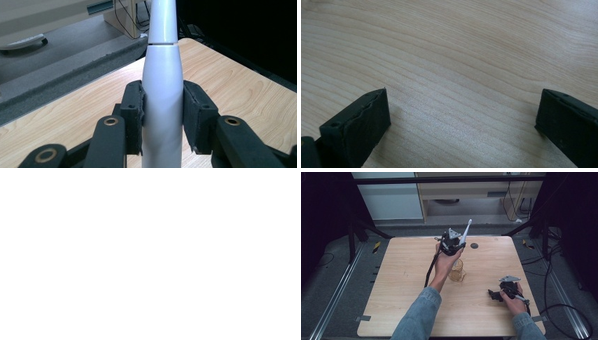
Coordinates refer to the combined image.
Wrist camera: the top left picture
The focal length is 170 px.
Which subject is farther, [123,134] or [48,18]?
[48,18]

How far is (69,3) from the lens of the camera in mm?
1141

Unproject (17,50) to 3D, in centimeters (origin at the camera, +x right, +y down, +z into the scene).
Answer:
(-125.4, -32.3, 158.7)

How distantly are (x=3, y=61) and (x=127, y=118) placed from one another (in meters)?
1.909

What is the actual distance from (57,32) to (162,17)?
2043 mm

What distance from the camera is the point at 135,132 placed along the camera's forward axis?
0.250 ft

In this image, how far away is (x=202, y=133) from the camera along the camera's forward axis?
78 millimetres

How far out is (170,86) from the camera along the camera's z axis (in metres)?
0.090

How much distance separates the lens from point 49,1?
1.065m

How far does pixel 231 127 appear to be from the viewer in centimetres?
6.7

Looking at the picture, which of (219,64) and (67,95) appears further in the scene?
(219,64)

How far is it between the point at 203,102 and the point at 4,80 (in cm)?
168.2

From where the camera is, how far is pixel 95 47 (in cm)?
158.2

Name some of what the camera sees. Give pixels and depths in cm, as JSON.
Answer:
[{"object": "white electric toothbrush", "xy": [164, 88], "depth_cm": 9.0}]

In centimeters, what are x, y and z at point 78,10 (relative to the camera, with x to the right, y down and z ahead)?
(-50.0, -52.8, 120.4)

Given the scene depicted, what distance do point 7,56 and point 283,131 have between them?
1.987 m

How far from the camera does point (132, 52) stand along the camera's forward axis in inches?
60.46

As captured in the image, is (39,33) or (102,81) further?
(39,33)
